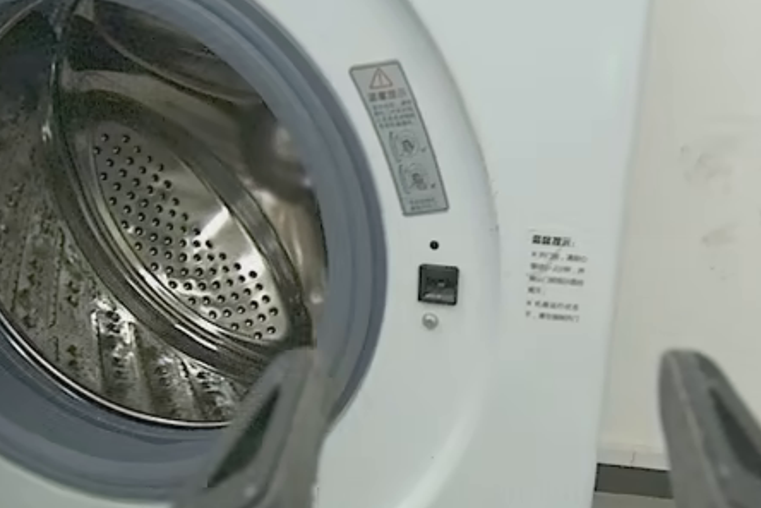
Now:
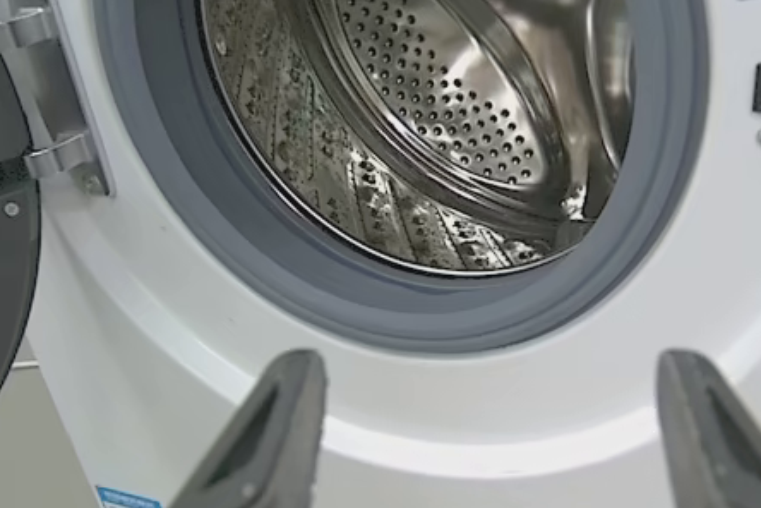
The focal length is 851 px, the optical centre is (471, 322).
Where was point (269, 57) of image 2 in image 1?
[20, 208]
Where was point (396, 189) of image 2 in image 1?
[141, 338]
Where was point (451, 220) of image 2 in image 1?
[195, 370]
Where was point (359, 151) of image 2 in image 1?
[106, 301]
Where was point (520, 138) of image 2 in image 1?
[266, 297]
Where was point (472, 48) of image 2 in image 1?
[223, 214]
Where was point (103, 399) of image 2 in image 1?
out of view
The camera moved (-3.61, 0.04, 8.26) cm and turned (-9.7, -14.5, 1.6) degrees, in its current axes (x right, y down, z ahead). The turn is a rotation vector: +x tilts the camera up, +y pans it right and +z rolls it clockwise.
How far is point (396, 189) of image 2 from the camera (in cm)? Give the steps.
Same point in image 1: (141, 338)
Lens distortion: small
Without the rotation = (141, 338) rotated by (9.7, 14.5, -1.6) degrees = (368, 202)
Disparity in x = 368 − 396 = -28 px
Pixels from centre = 368 − 471 = -103 px
Depth = (focal length × move right − pixels from centre × move ahead) / disparity = (851 × (-3.61) − (-103) × 8.26) / (-28) = (-3072.11 − (-850.78)) / (-28) = -2221.33 / (-28) = 79.3 cm
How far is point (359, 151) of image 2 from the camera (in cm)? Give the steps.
Same point in image 1: (106, 301)
Lens distortion: small
Without the rotation = (106, 301) rotated by (9.7, 14.5, -1.6) degrees = (335, 168)
Disparity in x = 335 − 359 = -24 px
Pixels from centre = 335 − 471 = -136 px
Depth = (focal length × move right − pixels from centre × move ahead) / disparity = (851 × (-3.61) − (-136) × 8.26) / (-24) = (-3072.11 − (-1123.36)) / (-24) = -1948.75 / (-24) = 81.2 cm
